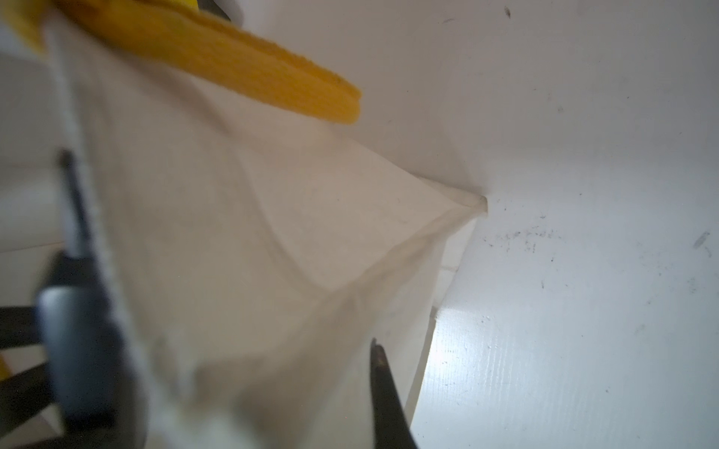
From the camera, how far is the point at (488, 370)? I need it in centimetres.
About 24 cm
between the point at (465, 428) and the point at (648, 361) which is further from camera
The point at (465, 428)
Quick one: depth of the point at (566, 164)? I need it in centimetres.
About 21 cm
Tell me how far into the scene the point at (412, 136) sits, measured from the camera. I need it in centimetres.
About 25 cm
